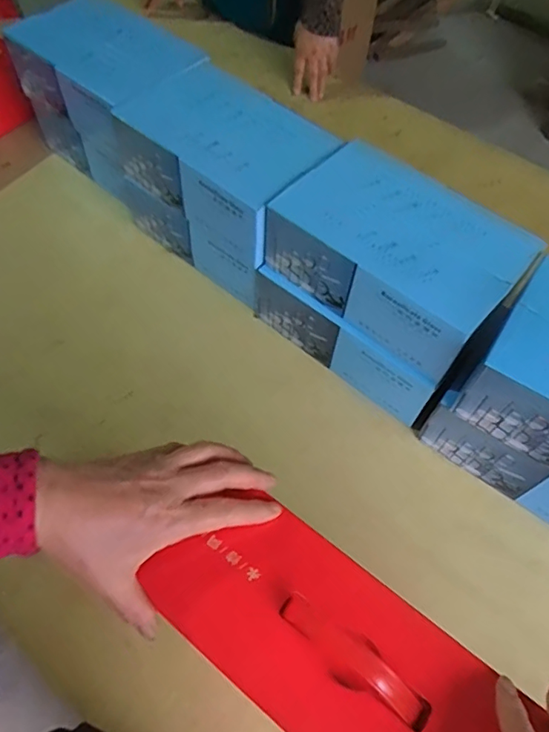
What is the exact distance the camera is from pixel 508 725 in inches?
12.19

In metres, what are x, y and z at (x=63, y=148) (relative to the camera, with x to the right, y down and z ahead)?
(-0.409, -0.420, 0.985)

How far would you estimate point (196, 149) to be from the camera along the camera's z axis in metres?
0.703

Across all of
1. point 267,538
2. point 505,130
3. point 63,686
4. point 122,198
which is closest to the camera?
point 267,538

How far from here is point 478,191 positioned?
41.42 inches

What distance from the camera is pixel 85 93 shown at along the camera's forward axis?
0.768 m

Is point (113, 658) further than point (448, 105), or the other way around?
point (448, 105)

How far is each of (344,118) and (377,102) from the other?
7.8 centimetres

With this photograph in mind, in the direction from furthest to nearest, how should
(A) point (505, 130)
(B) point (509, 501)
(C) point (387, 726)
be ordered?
(A) point (505, 130)
(B) point (509, 501)
(C) point (387, 726)

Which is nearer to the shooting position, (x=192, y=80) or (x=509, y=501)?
(x=509, y=501)

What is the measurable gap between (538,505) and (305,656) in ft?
1.473

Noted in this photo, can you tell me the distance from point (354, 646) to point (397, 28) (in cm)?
266.7

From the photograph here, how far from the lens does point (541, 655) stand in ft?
1.928

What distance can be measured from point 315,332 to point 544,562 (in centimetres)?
41.5

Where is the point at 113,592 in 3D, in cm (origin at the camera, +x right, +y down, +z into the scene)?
(-10.9, 15.3, 34.4)

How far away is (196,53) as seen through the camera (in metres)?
0.822

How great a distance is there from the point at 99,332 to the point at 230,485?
1.654ft

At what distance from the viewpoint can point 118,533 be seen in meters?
0.336

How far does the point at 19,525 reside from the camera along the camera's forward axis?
0.308 m

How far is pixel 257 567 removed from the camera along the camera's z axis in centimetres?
36.7

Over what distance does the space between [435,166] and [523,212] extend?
0.201 meters

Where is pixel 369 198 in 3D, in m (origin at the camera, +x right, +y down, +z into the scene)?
(0.121, -0.214, 0.652)
